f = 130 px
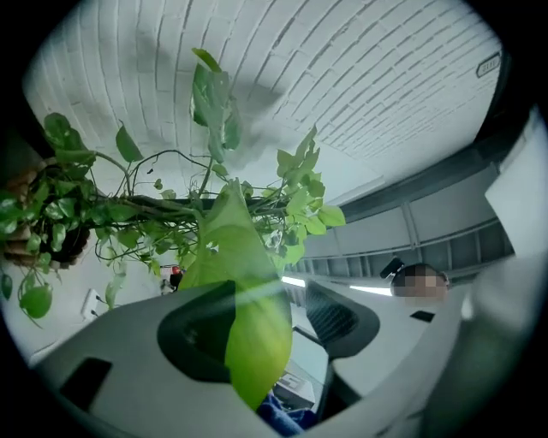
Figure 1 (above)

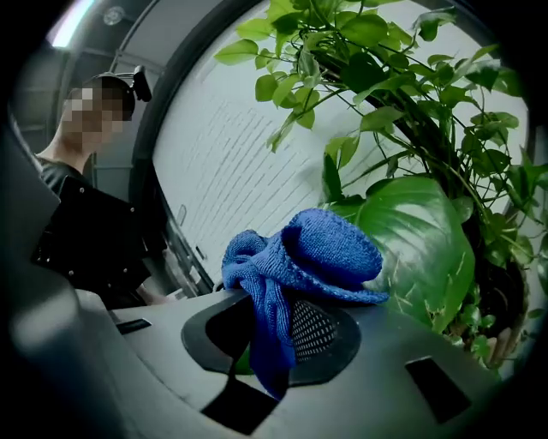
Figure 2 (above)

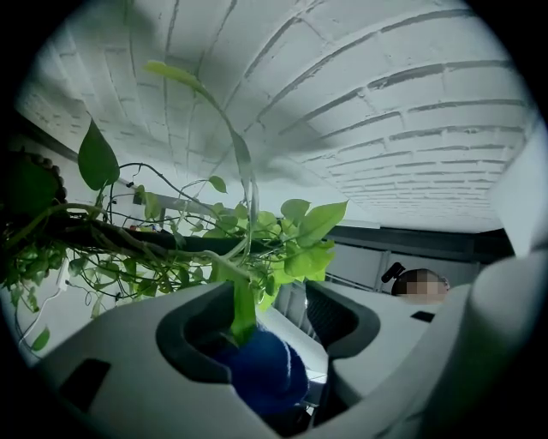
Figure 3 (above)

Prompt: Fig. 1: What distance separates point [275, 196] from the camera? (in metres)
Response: 0.564

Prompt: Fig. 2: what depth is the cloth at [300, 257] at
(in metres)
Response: 0.091

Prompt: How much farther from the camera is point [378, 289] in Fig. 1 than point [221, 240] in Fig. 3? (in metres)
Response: 1.123

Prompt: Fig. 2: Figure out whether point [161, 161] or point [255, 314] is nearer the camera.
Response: point [255, 314]

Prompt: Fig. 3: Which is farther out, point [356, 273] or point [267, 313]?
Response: point [267, 313]

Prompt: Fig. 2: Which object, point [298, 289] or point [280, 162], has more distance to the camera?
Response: point [280, 162]

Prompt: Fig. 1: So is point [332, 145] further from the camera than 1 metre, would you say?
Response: No.

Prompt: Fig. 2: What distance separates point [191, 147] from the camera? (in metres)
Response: 1.022

